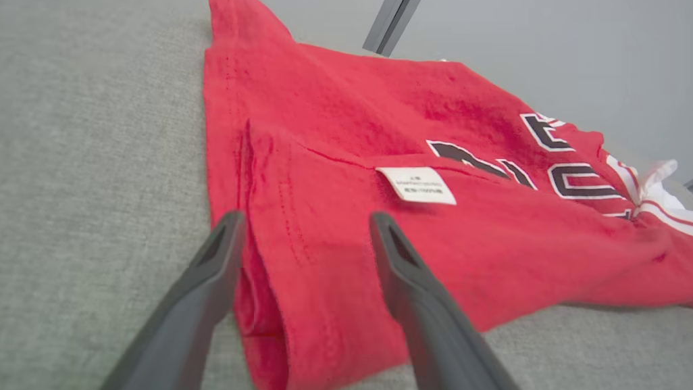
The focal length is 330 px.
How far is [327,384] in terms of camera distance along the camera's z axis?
9.7cm

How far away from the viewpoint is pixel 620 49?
26.44 inches

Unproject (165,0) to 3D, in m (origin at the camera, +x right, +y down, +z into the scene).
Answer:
(-0.127, -0.138, 0.221)

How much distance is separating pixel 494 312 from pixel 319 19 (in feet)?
1.837

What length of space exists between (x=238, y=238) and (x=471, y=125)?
20.1 centimetres

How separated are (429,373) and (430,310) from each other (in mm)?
12

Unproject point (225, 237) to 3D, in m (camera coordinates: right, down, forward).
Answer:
(-0.033, 0.012, 0.089)

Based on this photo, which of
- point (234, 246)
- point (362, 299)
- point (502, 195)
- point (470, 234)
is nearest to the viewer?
point (234, 246)

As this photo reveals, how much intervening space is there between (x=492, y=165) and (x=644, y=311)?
0.401 ft

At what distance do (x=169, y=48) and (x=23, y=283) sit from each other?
0.146m

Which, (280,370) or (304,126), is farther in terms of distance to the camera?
(304,126)

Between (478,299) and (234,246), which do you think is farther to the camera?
(478,299)

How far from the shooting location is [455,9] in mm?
593

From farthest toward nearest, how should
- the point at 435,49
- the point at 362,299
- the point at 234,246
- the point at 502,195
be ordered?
the point at 435,49
the point at 502,195
the point at 362,299
the point at 234,246

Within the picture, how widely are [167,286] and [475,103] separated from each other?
22.7cm

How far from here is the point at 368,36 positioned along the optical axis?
1.959ft

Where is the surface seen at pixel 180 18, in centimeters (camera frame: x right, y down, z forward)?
(-11.0, -11.7, 20.9)

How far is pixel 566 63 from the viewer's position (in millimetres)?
687

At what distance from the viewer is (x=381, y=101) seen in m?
0.227

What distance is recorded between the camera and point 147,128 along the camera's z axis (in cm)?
13.2

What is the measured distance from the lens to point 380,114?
19.1 cm

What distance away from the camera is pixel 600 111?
2.543 feet

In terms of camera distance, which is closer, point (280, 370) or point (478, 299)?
point (280, 370)
